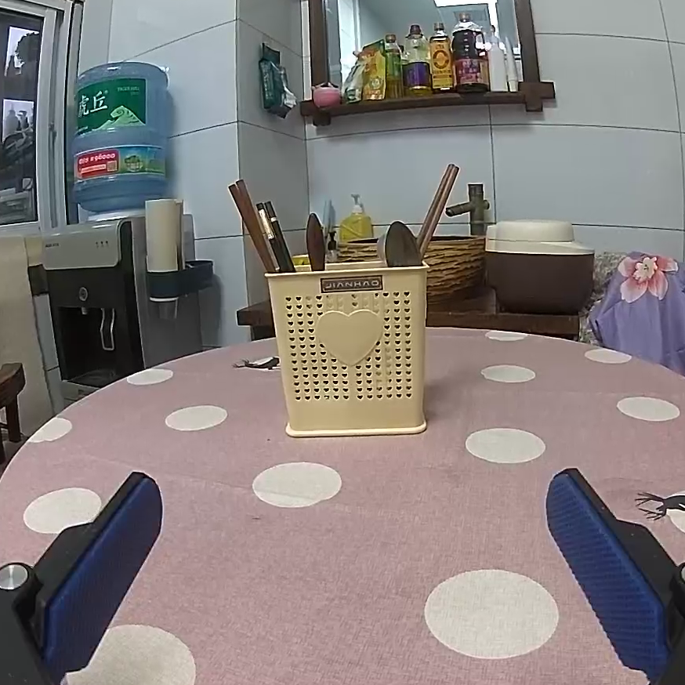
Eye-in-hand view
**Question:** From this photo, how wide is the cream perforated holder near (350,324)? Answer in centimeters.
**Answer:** I'd put it at 13.0 cm.

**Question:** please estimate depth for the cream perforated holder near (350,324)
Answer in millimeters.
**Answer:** Depth: 420 mm.

